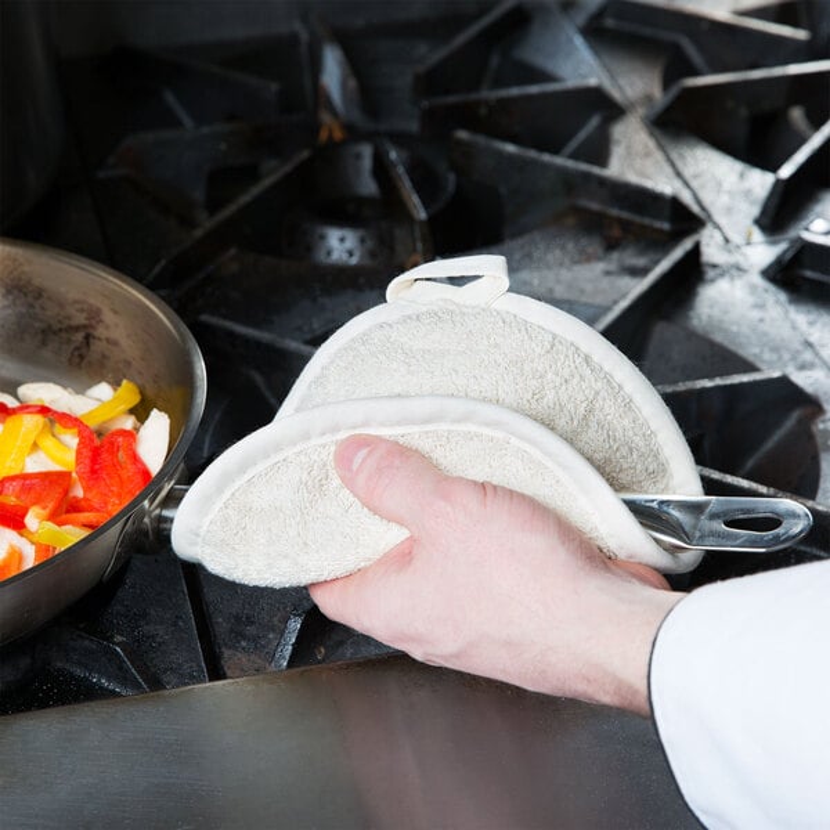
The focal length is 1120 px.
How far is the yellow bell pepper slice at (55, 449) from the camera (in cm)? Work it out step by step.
Opposite edges: (40, 432), (74, 469)
True span ≈ 3.2 cm
Span in pixels = √((74 - 40)² + (469 - 432)²) = 50 px
Distance from the camera = focal length · true span / span in pixels = 1120 · 3.2 / 50 = 71.7 cm
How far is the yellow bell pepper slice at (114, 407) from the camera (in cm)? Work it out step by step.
Opposite edges: (88, 426), (137, 386)
True span ≈ 4.5 cm
Span in pixels = √((137 - 88)² + (426 - 386)²) = 63 px
Distance from the camera = focal length · true span / span in pixels = 1120 · 4.5 / 63 = 80.0 cm
